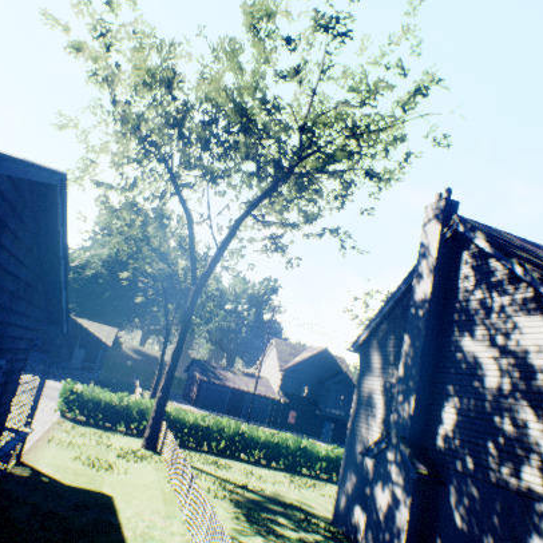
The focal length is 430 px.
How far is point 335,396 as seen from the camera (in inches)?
2408

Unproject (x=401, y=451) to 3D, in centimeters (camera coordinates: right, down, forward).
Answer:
(387, 549, 1357)

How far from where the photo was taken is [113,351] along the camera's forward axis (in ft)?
236

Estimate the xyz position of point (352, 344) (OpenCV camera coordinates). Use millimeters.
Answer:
(3312, 3120, 18734)

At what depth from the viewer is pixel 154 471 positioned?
16.9 m

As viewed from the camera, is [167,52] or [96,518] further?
[167,52]

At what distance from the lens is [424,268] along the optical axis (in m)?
15.6

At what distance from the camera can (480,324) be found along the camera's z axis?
13.3 m

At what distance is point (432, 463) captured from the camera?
13.2m

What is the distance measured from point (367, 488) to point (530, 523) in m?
6.34

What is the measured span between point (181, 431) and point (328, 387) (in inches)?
1323

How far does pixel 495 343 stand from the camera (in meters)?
12.6

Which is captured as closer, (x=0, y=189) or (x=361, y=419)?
(x=0, y=189)

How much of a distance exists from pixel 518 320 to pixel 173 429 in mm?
18677

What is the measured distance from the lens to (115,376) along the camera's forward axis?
6558 centimetres

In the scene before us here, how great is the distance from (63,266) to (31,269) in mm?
650

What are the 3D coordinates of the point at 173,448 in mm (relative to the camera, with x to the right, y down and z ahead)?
(-4178, 7443, 17445)

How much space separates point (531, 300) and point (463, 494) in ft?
17.7

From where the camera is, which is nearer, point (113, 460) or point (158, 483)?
point (158, 483)

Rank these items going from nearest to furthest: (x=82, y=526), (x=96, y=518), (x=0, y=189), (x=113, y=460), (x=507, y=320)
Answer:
(x=0, y=189), (x=82, y=526), (x=96, y=518), (x=507, y=320), (x=113, y=460)

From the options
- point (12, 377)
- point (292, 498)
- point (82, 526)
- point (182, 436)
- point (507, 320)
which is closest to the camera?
point (12, 377)

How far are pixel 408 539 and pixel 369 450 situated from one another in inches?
114

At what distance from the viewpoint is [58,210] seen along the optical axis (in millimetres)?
6846
